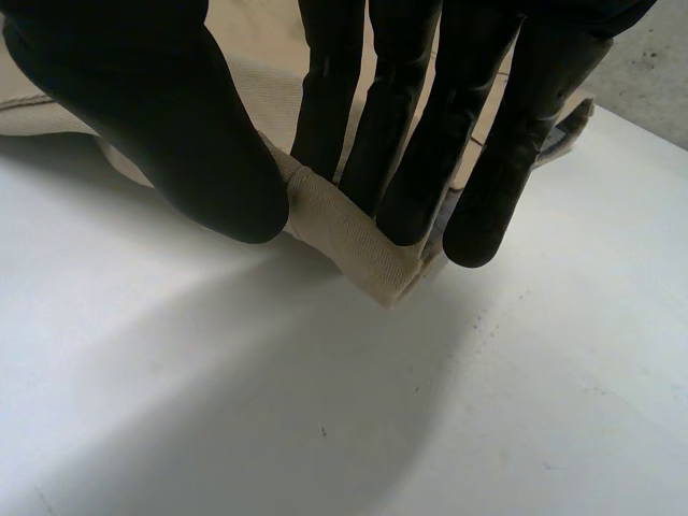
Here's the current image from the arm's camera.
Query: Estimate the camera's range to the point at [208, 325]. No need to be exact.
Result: It's about 24 cm away.
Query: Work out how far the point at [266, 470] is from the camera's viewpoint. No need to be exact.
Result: About 20 cm.
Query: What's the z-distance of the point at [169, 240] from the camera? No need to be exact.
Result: The depth is 27 cm.
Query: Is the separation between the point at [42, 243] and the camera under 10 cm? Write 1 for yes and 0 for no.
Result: 0
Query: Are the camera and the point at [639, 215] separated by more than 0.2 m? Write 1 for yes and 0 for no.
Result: 1
